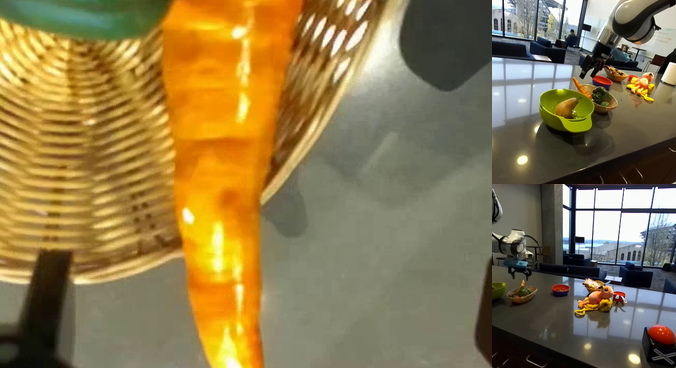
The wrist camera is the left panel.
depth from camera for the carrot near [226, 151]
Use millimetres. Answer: 213
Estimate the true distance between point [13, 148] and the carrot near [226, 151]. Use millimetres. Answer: 79
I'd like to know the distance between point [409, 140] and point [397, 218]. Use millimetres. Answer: 39
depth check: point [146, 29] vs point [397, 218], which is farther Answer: point [397, 218]
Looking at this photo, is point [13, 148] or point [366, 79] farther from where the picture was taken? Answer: point [366, 79]
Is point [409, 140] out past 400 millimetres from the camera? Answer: no
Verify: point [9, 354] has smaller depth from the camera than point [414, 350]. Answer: yes
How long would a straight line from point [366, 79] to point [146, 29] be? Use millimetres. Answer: 126
